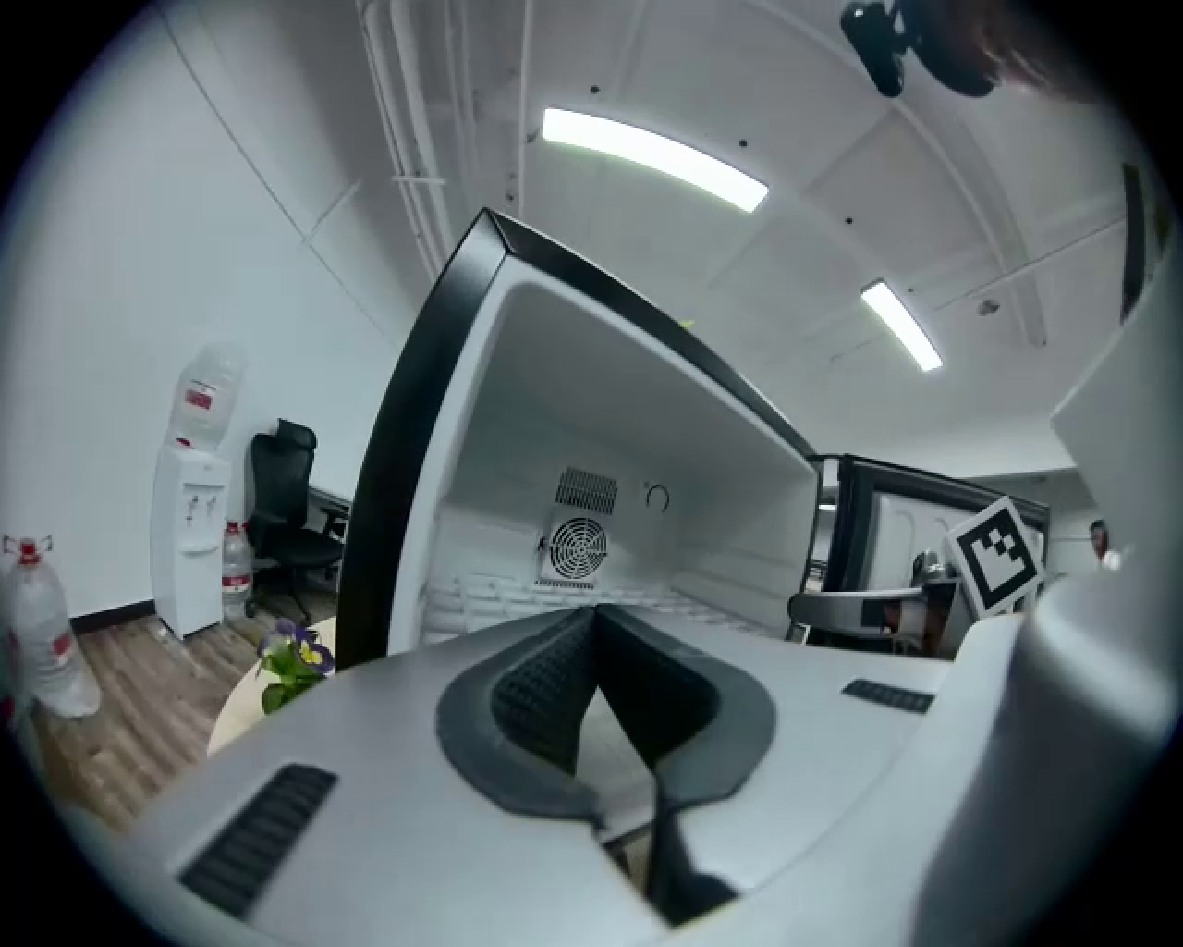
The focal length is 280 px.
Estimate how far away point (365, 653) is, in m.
0.08
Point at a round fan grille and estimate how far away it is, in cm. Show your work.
Pixel: (581, 541)
Opposite edges: (577, 518), (577, 578)
Apparent size = 578 - 518 = 60 px
True size ≈ 8.0 cm
Depth = focal length × true size / apparent size = 280 × 8.0 / 60 = 37.3 cm
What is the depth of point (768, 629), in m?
0.28
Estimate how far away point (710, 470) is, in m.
0.36
